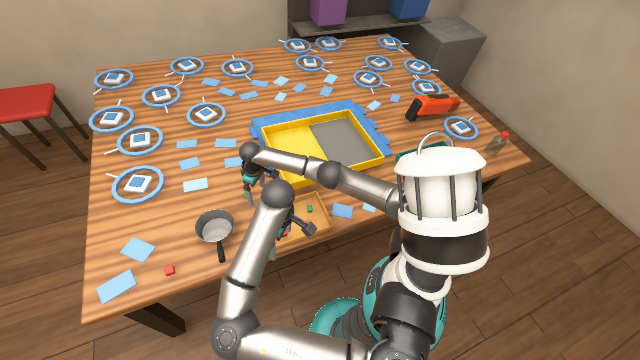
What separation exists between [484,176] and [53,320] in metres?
2.399

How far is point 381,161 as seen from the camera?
133.4cm

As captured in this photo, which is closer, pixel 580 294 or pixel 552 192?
pixel 580 294

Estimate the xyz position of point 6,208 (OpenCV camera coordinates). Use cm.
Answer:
(-209.2, 19.0, 182.5)

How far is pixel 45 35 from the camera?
1.819 meters

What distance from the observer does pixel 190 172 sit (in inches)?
48.73

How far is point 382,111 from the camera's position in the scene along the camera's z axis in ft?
5.383

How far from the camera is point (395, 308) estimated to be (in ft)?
1.614

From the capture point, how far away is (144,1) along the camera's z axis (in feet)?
6.207

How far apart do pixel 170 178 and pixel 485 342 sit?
1931mm

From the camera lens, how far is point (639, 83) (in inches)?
76.65

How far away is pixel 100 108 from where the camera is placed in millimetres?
1433

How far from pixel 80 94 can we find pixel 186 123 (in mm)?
1464

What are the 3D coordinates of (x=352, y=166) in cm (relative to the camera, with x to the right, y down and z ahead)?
(15.0, -6.2, 126.1)

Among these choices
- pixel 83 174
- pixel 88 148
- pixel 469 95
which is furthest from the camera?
pixel 469 95

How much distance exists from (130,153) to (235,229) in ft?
2.091

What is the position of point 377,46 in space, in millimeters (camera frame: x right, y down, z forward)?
(449, -1042, 2134)

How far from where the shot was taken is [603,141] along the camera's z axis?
221.2 cm

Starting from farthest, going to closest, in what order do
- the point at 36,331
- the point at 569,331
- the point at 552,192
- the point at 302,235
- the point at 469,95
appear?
1. the point at 469,95
2. the point at 552,192
3. the point at 569,331
4. the point at 36,331
5. the point at 302,235

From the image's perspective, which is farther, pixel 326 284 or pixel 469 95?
pixel 469 95

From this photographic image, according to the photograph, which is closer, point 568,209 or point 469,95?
point 568,209

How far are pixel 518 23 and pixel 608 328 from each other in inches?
99.54

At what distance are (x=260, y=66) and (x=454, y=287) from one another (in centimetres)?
193.1
